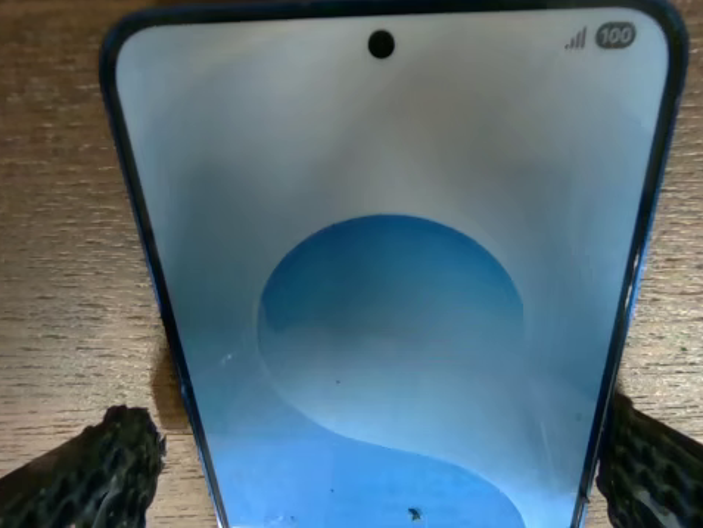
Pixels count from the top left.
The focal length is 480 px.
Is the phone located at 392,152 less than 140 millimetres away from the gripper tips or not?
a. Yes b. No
a. Yes
